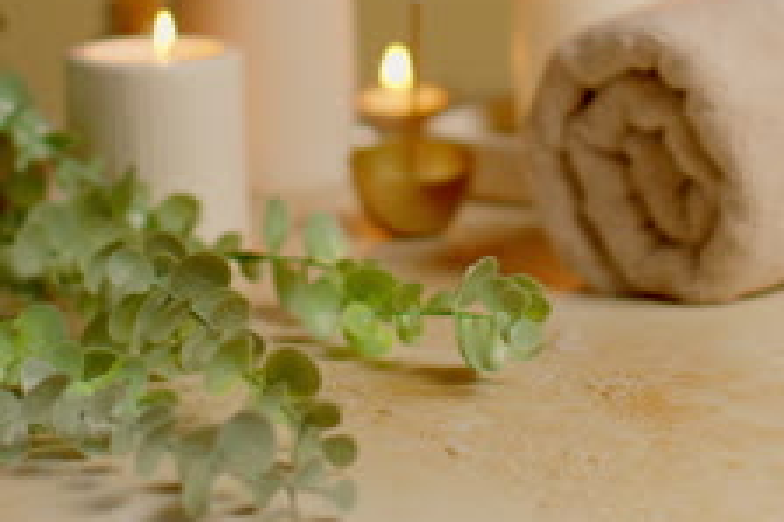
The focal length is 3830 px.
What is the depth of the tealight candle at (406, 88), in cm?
162.0
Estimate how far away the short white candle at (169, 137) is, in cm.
146.0
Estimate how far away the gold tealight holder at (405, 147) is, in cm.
152.3
